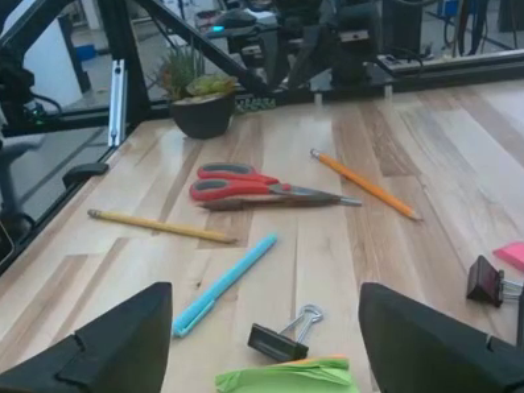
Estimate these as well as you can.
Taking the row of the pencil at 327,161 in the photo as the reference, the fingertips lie below it.
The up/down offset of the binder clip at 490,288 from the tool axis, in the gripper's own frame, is 8.2 cm down.
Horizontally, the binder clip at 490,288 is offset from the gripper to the right.
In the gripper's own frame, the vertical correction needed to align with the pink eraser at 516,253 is 7.4 cm down.
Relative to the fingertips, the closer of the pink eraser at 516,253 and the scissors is the pink eraser.
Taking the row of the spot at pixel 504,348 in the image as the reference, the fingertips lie above it.
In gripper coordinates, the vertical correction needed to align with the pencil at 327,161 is 5.2 cm down.
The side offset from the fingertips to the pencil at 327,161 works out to 10.7 cm to the right.
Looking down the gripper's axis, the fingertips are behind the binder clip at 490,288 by 14.9 cm.
